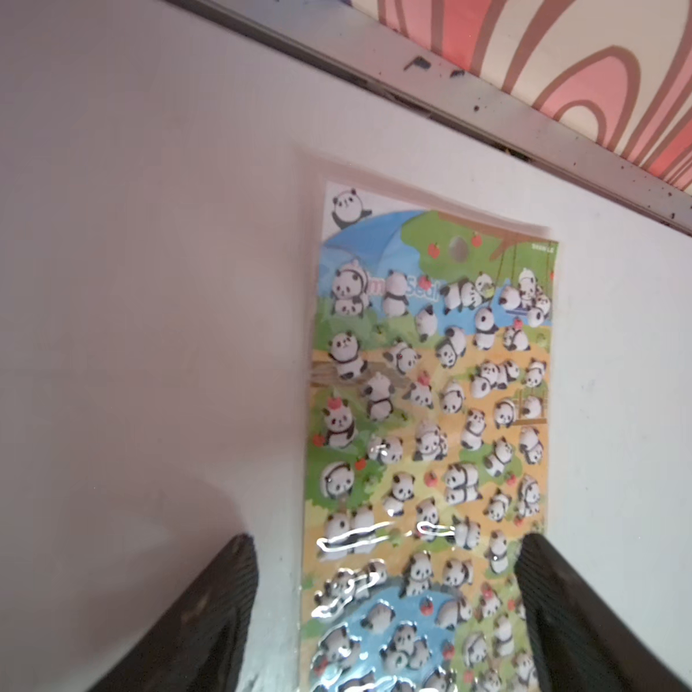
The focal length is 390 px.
Question: What is the distance that the fingertips are from the sticker sheet at 431,366? In millimeters, please. No need to be exact. Reply in plain English.
Answer: Distance is 54 mm.

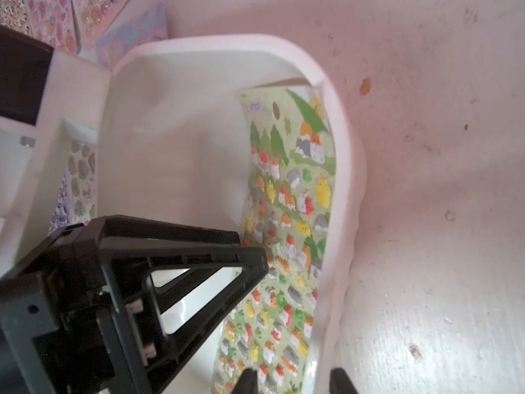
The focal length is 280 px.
Question: What is the distance that the fingertips are from the green-dinosaur sticker sheet at 287,210? In millimeters, please. No need to be exact. Reply in plain English.
Answer: Distance is 105 mm.

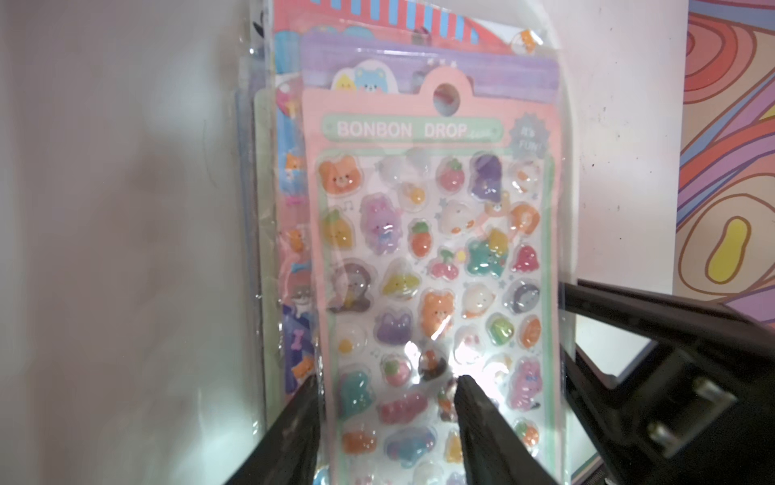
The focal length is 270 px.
Question: What is the distance that the fingertips are from the sticker sheet at 432,170? In millimeters, please. No need to be exact. Reply in plain English.
Answer: Distance is 75 mm.

